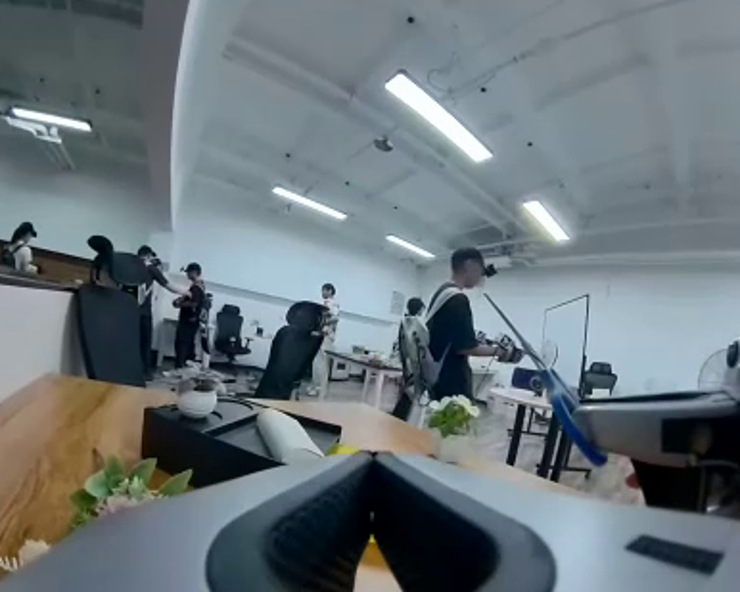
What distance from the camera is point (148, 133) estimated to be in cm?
163.5

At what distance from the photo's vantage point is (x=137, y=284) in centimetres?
92.6

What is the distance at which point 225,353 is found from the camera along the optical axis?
430.8 cm

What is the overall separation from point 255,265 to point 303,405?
14.372ft

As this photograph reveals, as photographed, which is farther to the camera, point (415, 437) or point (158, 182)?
point (158, 182)

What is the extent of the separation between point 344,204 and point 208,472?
504.8 cm

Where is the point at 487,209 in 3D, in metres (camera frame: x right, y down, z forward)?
(1.938, -1.440, 4.542)

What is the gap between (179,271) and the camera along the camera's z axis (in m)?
4.07

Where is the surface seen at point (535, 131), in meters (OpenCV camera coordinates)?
(1.982, -2.008, 2.998)

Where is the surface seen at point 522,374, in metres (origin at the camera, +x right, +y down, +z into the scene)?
(1.266, 0.640, 2.193)

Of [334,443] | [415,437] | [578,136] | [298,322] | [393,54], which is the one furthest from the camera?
[578,136]

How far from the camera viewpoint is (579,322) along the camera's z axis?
2481 mm

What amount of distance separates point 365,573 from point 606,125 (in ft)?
13.99

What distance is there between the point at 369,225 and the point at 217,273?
9.401 ft

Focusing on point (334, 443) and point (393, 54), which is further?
point (393, 54)

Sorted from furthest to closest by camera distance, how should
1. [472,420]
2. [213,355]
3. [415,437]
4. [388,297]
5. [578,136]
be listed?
[388,297] → [213,355] → [578,136] → [415,437] → [472,420]

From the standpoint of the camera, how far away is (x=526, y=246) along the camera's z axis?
200.96 inches

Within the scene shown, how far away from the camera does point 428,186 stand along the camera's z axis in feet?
14.45

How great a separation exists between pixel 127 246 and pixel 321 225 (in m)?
3.33

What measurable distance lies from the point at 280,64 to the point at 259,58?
0.22 m

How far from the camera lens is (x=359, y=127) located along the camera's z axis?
314.0 centimetres

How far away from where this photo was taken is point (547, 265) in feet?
16.03

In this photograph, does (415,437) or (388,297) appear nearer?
(415,437)
